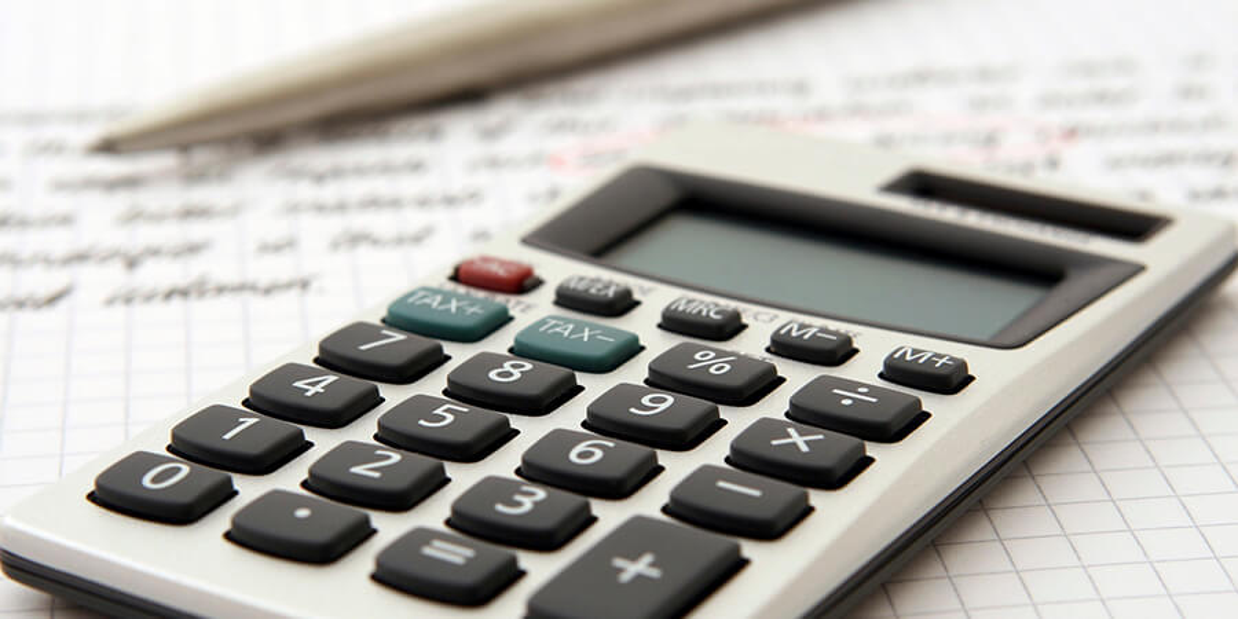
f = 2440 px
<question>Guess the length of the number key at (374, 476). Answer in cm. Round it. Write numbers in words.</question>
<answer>one centimetre</answer>
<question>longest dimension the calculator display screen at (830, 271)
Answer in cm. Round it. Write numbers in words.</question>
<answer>four centimetres</answer>
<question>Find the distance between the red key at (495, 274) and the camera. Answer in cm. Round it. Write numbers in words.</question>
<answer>twenty-two centimetres</answer>
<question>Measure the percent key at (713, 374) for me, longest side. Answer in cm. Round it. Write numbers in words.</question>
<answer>one centimetre</answer>
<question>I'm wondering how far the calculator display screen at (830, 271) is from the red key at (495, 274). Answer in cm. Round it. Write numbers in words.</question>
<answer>three centimetres</answer>
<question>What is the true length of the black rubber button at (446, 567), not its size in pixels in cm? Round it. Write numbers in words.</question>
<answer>one centimetre</answer>
